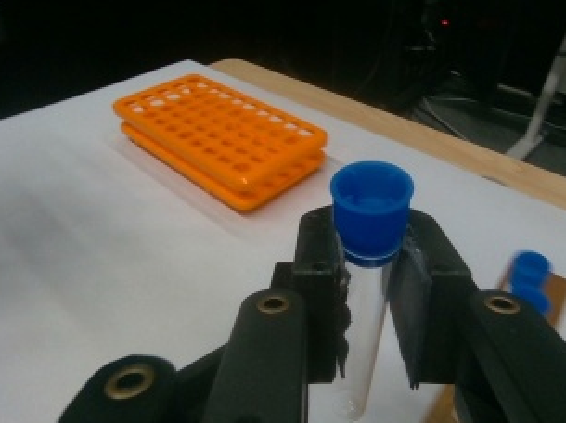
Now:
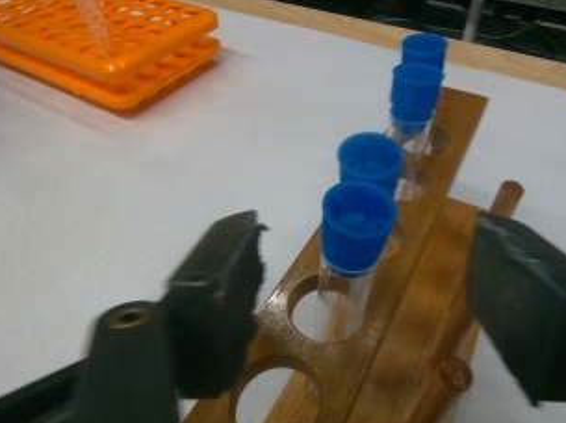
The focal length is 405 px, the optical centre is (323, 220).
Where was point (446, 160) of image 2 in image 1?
hidden
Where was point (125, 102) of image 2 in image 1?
[246, 206]
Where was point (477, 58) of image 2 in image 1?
[551, 187]
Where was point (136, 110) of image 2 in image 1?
[252, 210]
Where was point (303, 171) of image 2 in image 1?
hidden
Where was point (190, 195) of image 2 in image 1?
hidden
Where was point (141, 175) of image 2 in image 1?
[255, 273]
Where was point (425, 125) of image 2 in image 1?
hidden
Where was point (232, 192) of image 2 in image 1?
hidden
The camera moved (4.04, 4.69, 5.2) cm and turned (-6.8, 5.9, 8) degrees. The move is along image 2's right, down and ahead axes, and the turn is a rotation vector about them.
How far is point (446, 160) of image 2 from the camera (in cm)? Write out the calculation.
In image 1: hidden, so can't triangulate
Depth by eye ≈ 16.0 cm
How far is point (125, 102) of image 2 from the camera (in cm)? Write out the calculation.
In image 1: (246, 206)
Lens distortion: small
Corrected for the turn = (246, 206) rotated by (6.8, -5.9, -8) degrees = (196, 171)
Disparity in x = 196 - 125 = 71 px
Pixels from centre = 196 - 323 = -127 px
Depth = (focal length * move right - pixels from centre * move ahead) / disparity = (405 * 4.04 - (-127) * 5.2) / 71 = (1636.2 - (-660.4)) / 71 = 2296.6 / 71 = 32.3 cm
